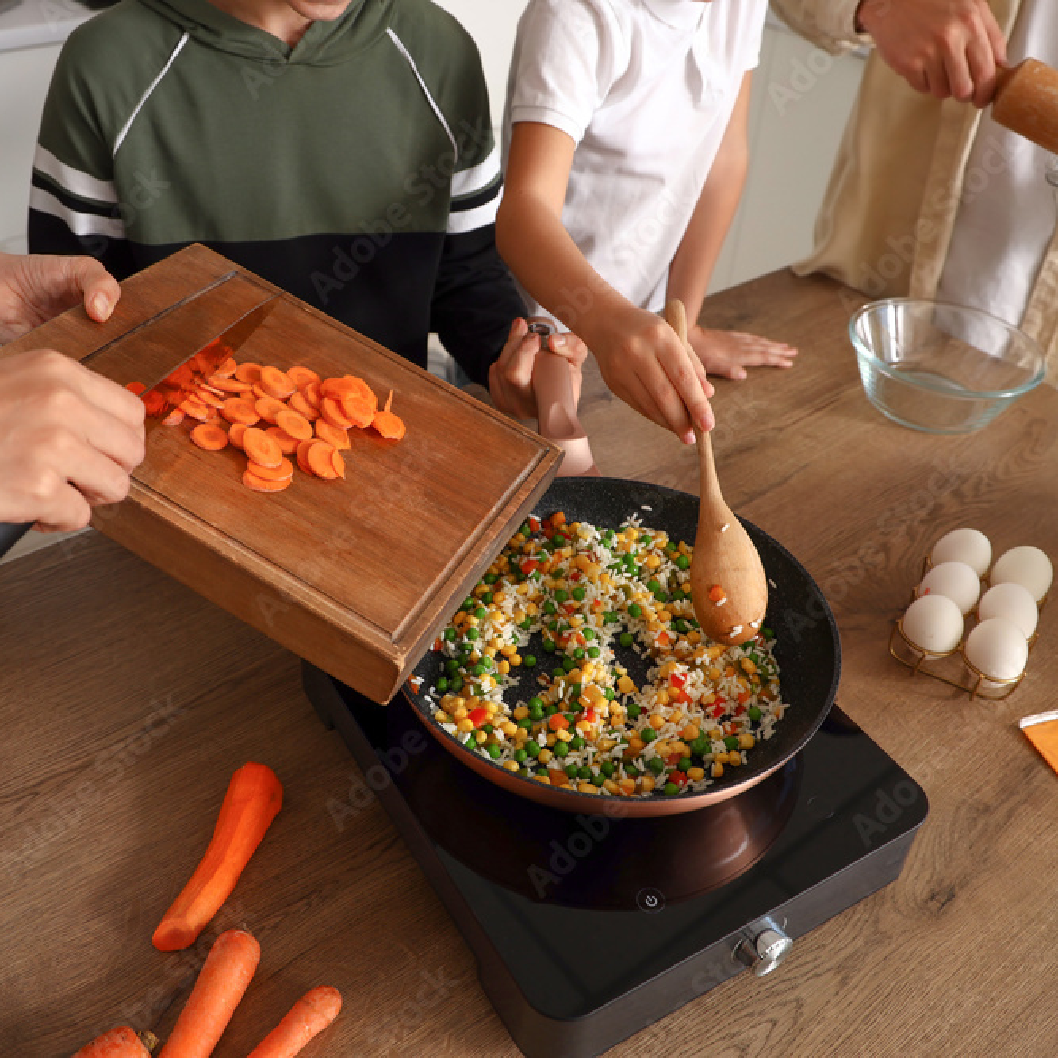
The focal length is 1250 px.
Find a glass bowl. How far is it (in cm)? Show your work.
Position in the image: (941, 364)
Opposite edges: (854, 348), (1039, 381)
Size in the image = sqrt((1039 - 854)^2 + (381 - 348)^2) = 188 px
True size: about 17.8 cm
Distance = focal length * true size / size in the image = 1250 * 17.8 / 188 = 118.4 cm
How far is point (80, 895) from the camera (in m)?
0.758
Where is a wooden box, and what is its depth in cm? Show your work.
Position in the image: (310, 532)
Opposite edges: (67, 313), (467, 589)
Size in the image = sqrt((467 - 67)^2 + (589 - 313)^2) = 486 px
True size: about 29.4 cm
Distance = focal length * true size / size in the image = 1250 * 29.4 / 486 = 75.6 cm
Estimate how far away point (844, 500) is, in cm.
106.4
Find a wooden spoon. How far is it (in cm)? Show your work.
Position in the image: (720, 546)
Opposite edges: (673, 299), (739, 641)
Size in the image = sqrt((739 - 673)^2 + (641 - 299)^2) = 348 px
True size: about 23.2 cm
Distance = focal length * true size / size in the image = 1250 * 23.2 / 348 = 83.3 cm
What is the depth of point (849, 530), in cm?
103.3
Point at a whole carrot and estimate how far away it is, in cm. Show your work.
Position in the image: (222, 855)
Opposite edges: (170, 950), (268, 768)
Size in the image = sqrt((268 - 170)^2 + (950 - 768)^2) = 207 px
True size: about 12.6 cm
Distance = focal length * true size / size in the image = 1250 * 12.6 / 207 = 76.1 cm
